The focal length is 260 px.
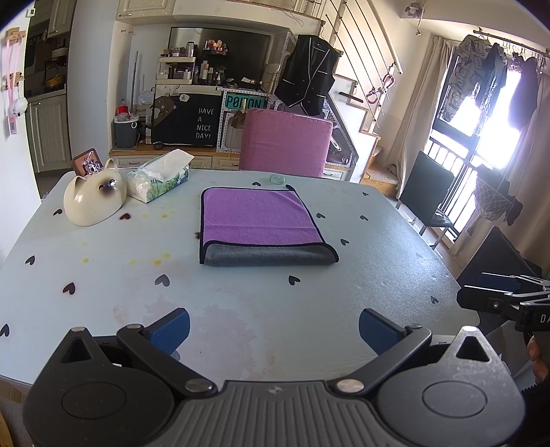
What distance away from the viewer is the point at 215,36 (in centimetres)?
170.4

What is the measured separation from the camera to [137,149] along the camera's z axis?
197.0 centimetres

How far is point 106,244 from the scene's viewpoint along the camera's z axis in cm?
46.2

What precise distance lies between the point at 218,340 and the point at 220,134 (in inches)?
81.27

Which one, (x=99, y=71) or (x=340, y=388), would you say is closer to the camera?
(x=340, y=388)

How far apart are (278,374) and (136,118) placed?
2392 mm

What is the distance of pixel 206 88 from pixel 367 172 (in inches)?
76.31

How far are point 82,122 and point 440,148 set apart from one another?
3.702m

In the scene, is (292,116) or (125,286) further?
(292,116)

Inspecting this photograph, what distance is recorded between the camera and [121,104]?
1.828m

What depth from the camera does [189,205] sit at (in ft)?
2.053

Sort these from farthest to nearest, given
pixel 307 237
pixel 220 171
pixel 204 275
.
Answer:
pixel 220 171, pixel 307 237, pixel 204 275

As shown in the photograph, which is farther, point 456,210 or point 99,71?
point 456,210

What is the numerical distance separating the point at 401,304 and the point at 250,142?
1762 mm

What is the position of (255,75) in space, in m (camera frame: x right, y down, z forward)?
(-0.175, -1.707, 2.077)

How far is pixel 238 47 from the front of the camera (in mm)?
1842

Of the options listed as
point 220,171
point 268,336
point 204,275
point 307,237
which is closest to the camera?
point 268,336

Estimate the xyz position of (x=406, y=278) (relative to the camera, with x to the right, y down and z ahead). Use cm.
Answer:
(33.9, 7.2, 59.1)

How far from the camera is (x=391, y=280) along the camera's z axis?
1.880ft

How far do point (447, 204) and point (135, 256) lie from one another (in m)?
3.001

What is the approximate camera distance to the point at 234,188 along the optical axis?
72.9 cm

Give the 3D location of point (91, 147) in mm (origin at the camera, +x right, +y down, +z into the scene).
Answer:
(-1653, -938, 1759)

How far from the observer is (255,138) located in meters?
1.879
